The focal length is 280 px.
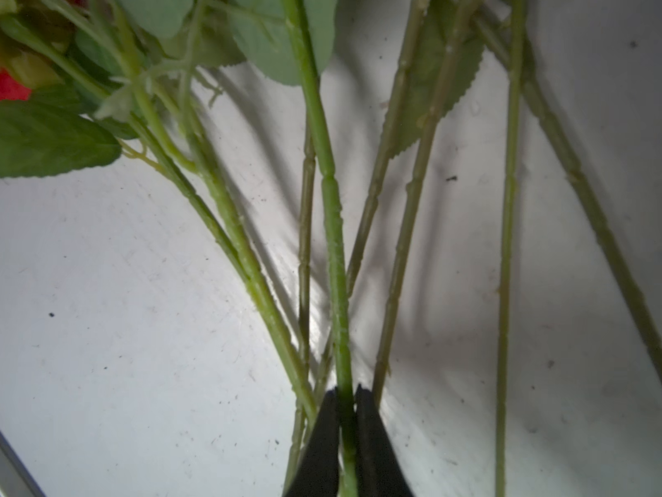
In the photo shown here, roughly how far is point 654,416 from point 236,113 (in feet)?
0.611

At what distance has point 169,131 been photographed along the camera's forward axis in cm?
12.4

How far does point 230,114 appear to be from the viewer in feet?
0.385

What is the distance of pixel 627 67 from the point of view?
0.264ft

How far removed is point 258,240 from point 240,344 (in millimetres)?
46

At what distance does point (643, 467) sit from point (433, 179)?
0.398 ft

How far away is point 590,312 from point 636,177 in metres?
0.044

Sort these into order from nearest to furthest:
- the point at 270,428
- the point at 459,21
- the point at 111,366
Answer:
the point at 459,21
the point at 270,428
the point at 111,366

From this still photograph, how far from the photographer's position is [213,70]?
117 millimetres

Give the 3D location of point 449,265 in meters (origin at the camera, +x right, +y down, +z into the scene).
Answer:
(0.045, 0.006, 0.102)

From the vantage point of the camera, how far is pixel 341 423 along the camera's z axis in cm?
8.4

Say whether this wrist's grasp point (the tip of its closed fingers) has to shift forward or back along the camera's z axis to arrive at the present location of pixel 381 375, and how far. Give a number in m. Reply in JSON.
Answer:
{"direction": "forward", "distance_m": 0.018}

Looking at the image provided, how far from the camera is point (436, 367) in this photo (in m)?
0.108

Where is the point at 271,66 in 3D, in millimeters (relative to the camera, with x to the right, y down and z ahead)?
(-17, -49, 81)

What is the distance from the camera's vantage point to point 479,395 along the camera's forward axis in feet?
0.346

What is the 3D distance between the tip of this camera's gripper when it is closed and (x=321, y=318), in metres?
0.033

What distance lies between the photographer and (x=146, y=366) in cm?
14.8

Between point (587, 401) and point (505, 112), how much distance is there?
0.101m

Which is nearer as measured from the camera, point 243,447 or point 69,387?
point 243,447

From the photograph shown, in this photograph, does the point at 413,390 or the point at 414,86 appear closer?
the point at 414,86

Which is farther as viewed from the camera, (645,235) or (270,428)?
(270,428)

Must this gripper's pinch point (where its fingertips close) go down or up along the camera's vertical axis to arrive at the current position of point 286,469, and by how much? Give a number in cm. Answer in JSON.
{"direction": "down", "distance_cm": 4.8}

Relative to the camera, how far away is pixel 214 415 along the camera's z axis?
141mm

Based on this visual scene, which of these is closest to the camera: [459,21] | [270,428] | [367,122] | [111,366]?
[459,21]

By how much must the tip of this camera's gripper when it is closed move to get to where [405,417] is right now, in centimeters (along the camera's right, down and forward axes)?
(2.6, 1.6, 2.0)

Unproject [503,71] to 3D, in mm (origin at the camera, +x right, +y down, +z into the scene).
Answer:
(58, -56, 89)

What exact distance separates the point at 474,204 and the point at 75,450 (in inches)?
9.59
